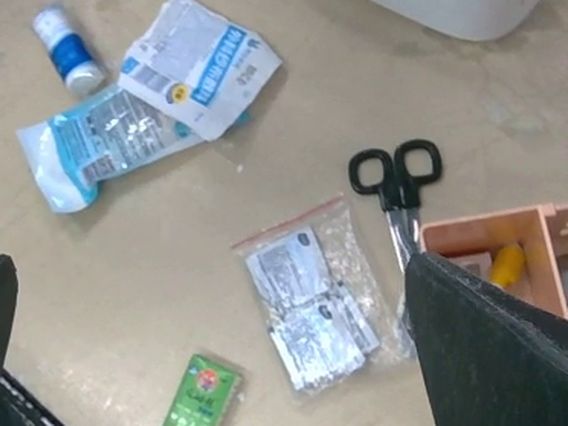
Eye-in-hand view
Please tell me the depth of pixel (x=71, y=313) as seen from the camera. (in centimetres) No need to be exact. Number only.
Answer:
50
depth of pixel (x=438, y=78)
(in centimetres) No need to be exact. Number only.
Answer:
49
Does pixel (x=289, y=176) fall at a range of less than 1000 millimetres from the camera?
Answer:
yes
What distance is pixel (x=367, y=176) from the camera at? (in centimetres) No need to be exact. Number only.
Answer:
48
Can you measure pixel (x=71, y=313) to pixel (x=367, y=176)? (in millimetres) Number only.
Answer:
248
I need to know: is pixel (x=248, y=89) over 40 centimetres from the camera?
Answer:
yes
